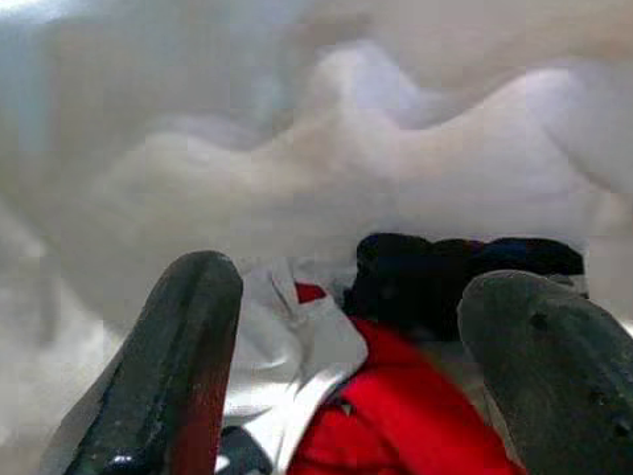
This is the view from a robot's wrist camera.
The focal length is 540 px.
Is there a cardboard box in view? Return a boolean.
false
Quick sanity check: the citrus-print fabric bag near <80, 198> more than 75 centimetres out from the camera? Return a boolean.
not in this picture
